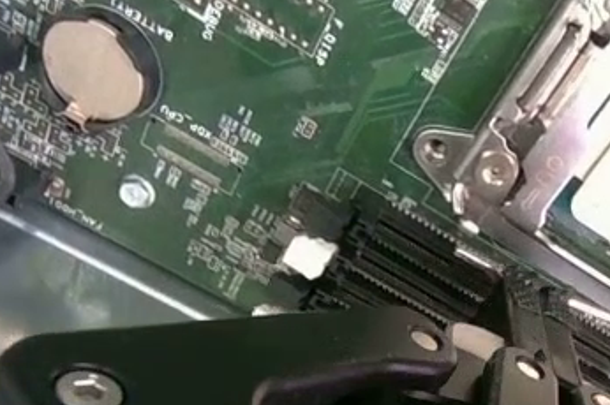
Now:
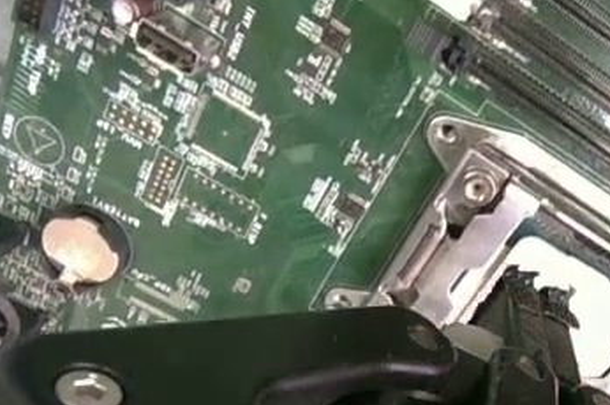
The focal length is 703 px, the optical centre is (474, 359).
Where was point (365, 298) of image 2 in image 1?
[467, 145]
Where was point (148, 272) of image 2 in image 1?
[183, 109]
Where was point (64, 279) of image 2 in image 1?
[73, 113]
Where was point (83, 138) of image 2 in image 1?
out of view
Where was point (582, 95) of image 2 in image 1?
out of view
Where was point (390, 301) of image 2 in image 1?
[504, 143]
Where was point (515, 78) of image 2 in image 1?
out of view
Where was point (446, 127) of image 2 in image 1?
out of view
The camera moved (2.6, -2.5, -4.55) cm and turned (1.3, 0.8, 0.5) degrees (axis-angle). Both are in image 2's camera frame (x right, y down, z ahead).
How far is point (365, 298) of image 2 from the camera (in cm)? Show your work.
In image 1: (467, 145)
Lens distortion: small
Without the rotation = (467, 145) rotated by (-1.3, -0.8, -0.5) degrees = (455, 162)
Shift in y = 162 - 298 = -136 px
Pixels from centre = 162 - 359 = -197 px
Depth = (focal length * move down - pixels from centre * move ahead) / shift = (703 * (-2.5) - (-197) * (-4.55)) / (-136) = (-1757.5 - 896.35) / (-136) = -2653.85 / (-136) = 19.5 cm
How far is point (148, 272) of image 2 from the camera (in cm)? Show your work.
In image 1: (183, 109)
Lens distortion: small
Without the rotation = (183, 109) rotated by (-1.3, -0.8, -0.5) degrees = (172, 128)
Shift in y = 128 - 272 = -144 px
Pixels from centre = 128 - 359 = -231 px
Depth = (focal length * move down - pixels from centre * move ahead) / shift = (703 * (-2.5) - (-231) * (-4.55)) / (-144) = (-1757.5 - 1051.05) / (-144) = -2808.55 / (-144) = 19.5 cm
